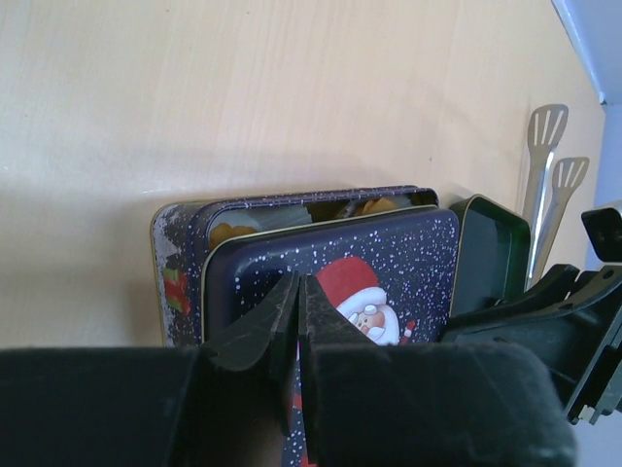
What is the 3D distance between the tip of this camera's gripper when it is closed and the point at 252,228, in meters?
0.03

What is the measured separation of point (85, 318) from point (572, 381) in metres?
0.27

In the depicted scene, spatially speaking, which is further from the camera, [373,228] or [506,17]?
[506,17]

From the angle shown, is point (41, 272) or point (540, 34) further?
point (540, 34)

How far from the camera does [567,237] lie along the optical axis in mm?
642

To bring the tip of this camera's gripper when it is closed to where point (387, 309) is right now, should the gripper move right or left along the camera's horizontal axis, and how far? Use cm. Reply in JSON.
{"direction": "right", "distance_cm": 4.4}

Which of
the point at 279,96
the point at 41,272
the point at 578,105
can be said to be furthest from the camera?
the point at 578,105

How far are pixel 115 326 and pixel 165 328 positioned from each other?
0.02 meters

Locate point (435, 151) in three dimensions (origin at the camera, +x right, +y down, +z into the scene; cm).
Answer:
(11.1, -8.0, 34.5)

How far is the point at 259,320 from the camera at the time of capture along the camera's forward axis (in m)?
0.10

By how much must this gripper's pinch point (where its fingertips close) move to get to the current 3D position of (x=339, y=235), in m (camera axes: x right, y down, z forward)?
(0.017, -0.018, 0.015)

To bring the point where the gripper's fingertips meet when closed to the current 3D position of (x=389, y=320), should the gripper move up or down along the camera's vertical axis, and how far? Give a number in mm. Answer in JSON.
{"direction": "down", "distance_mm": 27}

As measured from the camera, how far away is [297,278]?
0.14 m

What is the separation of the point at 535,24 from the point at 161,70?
1.678ft

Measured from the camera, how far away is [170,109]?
183 mm

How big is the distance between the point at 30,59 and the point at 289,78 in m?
0.13

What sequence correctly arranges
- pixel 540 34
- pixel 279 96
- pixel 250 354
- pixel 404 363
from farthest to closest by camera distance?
pixel 540 34, pixel 279 96, pixel 250 354, pixel 404 363

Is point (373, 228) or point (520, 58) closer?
point (373, 228)

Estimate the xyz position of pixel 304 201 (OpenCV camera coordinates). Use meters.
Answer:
(-0.004, -0.017, 0.178)

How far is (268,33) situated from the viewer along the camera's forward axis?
8.57 inches

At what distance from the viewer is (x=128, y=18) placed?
16.8 cm

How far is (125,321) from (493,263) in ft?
1.31

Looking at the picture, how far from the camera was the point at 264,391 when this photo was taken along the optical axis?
2.64 inches

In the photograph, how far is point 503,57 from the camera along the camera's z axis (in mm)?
428

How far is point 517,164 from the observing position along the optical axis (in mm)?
474

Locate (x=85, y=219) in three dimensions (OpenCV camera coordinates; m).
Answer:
(-0.098, -0.008, 0.162)

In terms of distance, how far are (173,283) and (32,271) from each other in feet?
0.18
